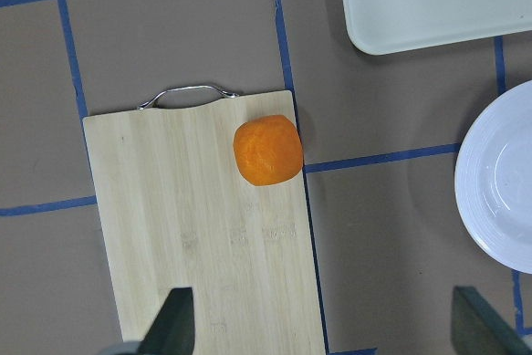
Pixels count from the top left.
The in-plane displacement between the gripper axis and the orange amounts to 3.3 cm to the left and 3.3 cm up.
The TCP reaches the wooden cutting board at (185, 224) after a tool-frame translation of 13.2 cm to the left, 7.1 cm down and 32.6 cm forward.
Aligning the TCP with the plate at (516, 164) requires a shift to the right.
